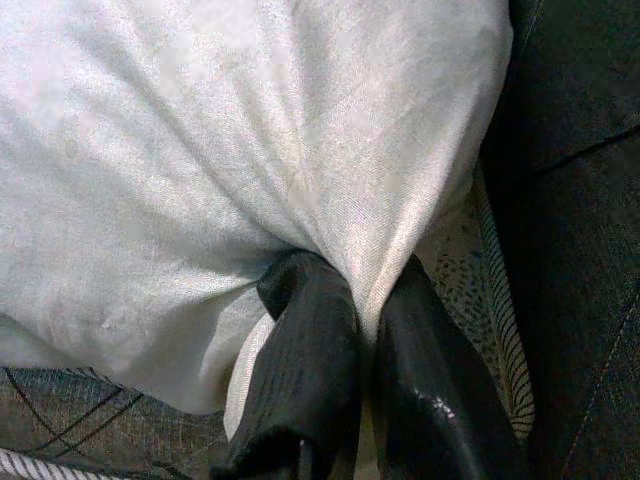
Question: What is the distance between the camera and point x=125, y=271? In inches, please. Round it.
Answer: 4in

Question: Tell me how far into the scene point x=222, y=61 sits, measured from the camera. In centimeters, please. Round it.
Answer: 9cm

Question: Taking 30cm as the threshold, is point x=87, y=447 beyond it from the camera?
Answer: no

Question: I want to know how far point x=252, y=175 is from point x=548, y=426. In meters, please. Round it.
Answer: 0.20m

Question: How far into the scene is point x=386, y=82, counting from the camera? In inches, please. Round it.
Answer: 3in

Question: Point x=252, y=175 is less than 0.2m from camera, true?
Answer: yes

